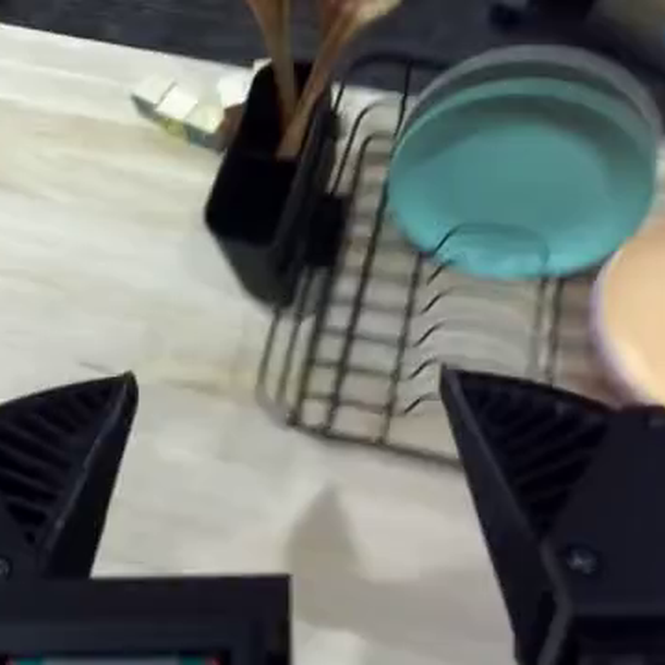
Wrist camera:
Query: For a two-finger grasp, how wide is the plate at <523, 165>? Use a full sentence.
Result: Measured across, the plate at <523, 165> comes to 174 mm.
Query: how far apart the plate at <523, 165> and the rack at <388, 316>
Use a full sentence.
Result: Measured point to point, the plate at <523, 165> and the rack at <388, 316> are 150 mm apart.
